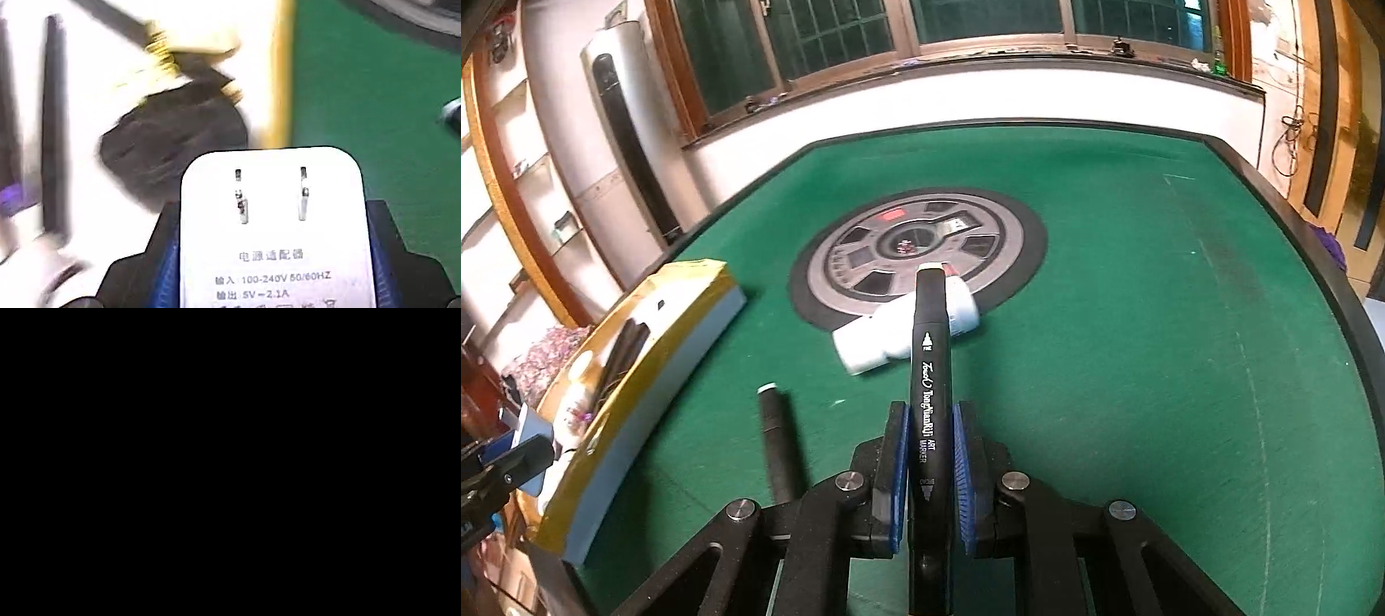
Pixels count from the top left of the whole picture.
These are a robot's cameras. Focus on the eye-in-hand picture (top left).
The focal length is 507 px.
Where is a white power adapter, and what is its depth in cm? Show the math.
Pixel: (274, 264)
Opposite edges: (179, 266), (370, 258)
Size in the image = sqrt((370 - 179)^2 + (266 - 258)^2) = 191 px
True size ≈ 3.9 cm
Depth = focal length * true size / size in the image = 507 * 3.9 / 191 = 10.4 cm
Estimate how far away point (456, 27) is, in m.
0.33
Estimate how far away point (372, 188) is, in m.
0.23
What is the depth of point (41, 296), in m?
0.15
